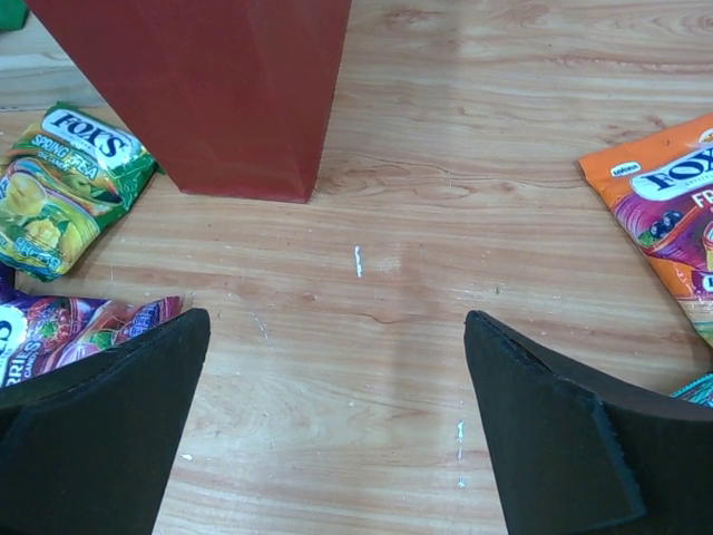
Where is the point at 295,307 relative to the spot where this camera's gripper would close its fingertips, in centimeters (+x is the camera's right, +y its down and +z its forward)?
(-3.8, 1.3, 18.4)

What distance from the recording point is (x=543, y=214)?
0.341 meters

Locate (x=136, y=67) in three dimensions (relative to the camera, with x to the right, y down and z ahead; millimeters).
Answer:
(-118, -107, 233)

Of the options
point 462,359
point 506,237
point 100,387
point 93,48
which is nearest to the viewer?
point 100,387

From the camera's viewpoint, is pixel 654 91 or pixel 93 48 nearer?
pixel 93 48

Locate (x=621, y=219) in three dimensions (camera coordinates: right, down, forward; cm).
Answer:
(20.2, -3.4, 32.4)

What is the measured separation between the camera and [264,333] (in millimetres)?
328

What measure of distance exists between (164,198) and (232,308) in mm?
122

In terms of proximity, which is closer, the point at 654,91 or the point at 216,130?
the point at 216,130

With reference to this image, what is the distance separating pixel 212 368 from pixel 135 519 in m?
0.230

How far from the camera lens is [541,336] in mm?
309

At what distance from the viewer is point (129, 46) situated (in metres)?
0.218

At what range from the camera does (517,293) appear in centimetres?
32.1

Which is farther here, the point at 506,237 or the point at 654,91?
the point at 654,91

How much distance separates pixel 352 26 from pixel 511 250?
27.1 cm

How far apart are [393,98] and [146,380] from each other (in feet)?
1.141

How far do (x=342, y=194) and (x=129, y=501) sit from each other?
0.953ft

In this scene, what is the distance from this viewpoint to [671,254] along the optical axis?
29.9cm

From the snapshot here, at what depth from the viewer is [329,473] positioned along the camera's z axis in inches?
11.49

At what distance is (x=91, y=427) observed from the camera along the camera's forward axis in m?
0.084

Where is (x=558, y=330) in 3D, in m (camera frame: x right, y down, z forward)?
(0.148, 0.047, 0.310)

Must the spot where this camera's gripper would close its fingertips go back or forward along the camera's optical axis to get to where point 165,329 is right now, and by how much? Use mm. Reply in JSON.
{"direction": "back", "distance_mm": 30}

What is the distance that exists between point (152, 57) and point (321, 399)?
23.6 cm

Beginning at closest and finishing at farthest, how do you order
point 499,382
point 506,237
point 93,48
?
point 499,382 < point 93,48 < point 506,237

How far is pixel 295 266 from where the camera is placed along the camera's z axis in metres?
0.345

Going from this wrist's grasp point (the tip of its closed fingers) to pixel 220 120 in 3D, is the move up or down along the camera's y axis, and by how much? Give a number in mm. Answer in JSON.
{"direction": "up", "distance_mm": 109}

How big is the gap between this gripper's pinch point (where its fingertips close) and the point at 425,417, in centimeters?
18.1
